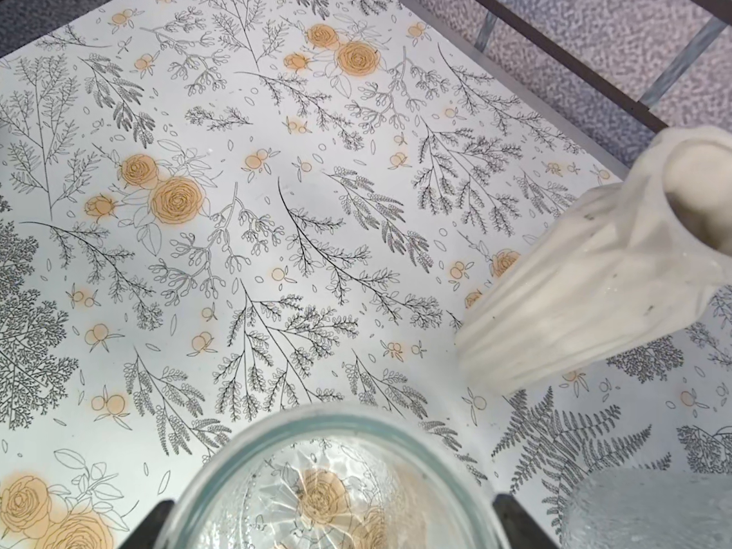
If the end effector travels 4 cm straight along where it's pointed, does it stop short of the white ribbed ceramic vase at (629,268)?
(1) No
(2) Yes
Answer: 2
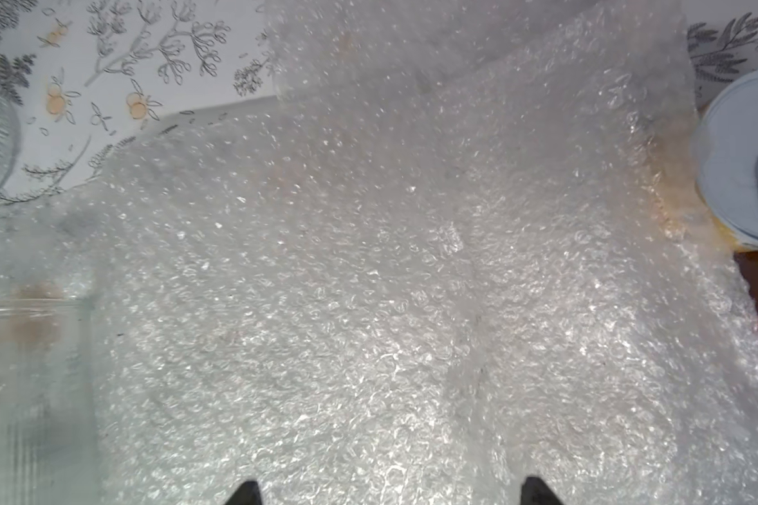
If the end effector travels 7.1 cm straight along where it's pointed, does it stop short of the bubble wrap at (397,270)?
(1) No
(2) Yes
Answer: 2
